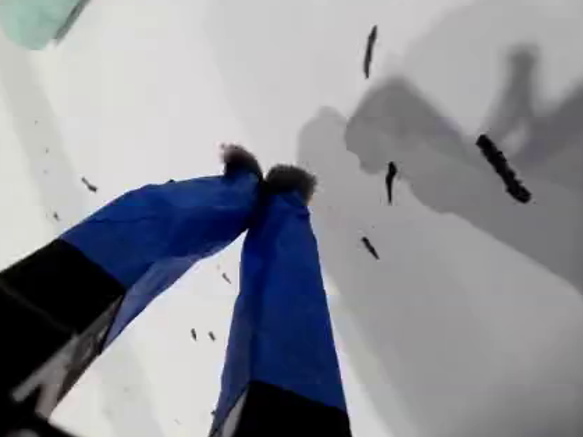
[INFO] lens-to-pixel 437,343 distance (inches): 5
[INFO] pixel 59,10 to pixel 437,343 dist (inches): 7
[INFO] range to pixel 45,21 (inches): 9
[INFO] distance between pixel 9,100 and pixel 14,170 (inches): 1
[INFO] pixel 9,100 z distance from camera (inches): 11
